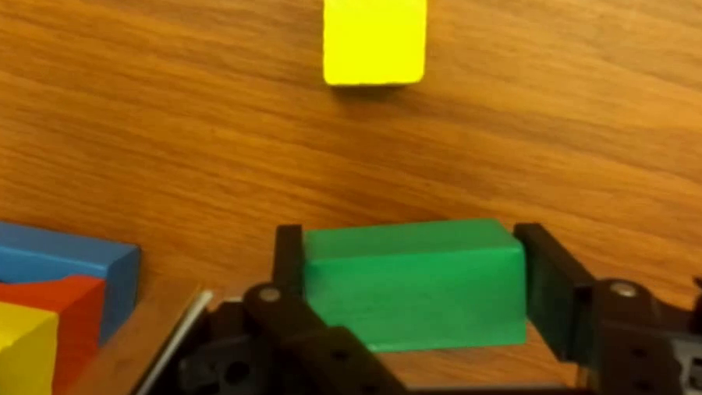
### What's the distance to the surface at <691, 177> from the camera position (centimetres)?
Around 20.2 cm.

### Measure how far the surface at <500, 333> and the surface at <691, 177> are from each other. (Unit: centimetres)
approx 9.5 cm

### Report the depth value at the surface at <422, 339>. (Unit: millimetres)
Close to 162 mm.

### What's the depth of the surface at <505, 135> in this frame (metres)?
I'd say 0.202 m.

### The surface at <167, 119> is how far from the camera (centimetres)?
It's 20.4 cm away.

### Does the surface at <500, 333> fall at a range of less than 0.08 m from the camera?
no

